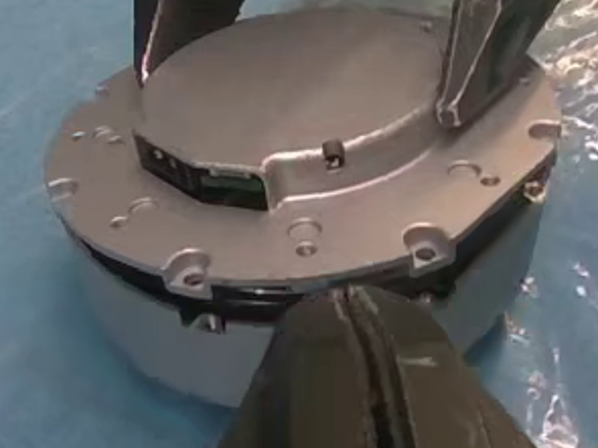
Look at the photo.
The Euclidean distance from the flange notch @ (193, 173) to the point at (31, 418) measures 63 mm.
The flange notch @ (193, 173) lies at roughly 129 mm from the camera.
Between the point at (596, 151) and the point at (260, 116), the one more in the foreground is the point at (260, 116).
The 3D distance between the point at (260, 116) and the point at (191, 217) comes to 21 mm.
From the viewpoint of this photo, the point at (5, 221) is 192 mm away.
For the point at (31, 418) versus the point at (191, 217), closer to the camera is the point at (191, 217).
